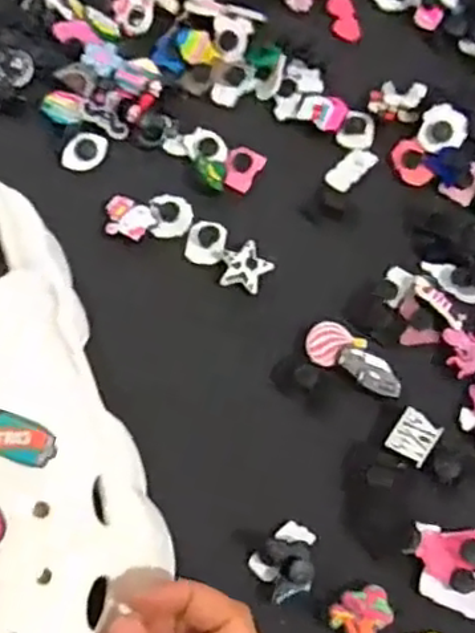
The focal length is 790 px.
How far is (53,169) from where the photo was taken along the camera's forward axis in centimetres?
45.0

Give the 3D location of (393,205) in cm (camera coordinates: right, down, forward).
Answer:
(8.6, -6.1, 44.5)

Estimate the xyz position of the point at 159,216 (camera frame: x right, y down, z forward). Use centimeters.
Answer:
(-4.2, -5.4, 43.5)

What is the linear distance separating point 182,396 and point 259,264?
0.082m

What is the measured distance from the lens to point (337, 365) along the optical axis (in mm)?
395

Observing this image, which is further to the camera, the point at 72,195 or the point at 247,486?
the point at 72,195

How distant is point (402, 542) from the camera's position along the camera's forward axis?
0.358m

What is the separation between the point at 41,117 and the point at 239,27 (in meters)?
0.129

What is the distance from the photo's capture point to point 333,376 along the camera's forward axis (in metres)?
0.395

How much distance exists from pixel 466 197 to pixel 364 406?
0.137 m

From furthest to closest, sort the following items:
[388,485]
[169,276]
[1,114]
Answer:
[1,114]
[169,276]
[388,485]

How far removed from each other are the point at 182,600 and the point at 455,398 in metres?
0.176

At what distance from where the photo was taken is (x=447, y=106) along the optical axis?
460 millimetres

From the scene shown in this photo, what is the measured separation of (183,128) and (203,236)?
2.88 inches

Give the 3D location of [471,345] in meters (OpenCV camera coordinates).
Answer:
(0.117, 0.015, 0.400)

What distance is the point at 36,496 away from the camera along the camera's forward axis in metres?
0.303

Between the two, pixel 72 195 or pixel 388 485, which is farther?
pixel 72 195

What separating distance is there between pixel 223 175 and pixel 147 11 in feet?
0.407

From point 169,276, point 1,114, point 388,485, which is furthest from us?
point 1,114

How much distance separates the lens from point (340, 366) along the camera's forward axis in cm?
39.4

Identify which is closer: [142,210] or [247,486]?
[247,486]

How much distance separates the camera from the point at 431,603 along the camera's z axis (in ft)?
1.146

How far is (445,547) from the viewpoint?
35.5 centimetres
